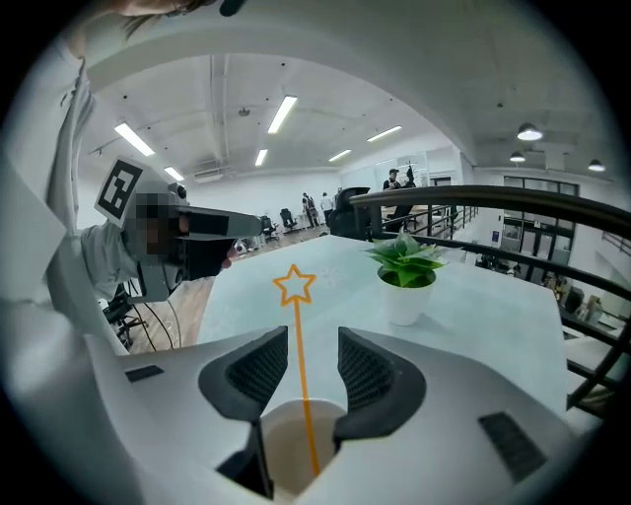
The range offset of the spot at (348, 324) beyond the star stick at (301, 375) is 91 mm.
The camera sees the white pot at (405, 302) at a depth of 218 mm.
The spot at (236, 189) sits 4905 mm from the camera.
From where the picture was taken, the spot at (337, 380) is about 179 mm away.
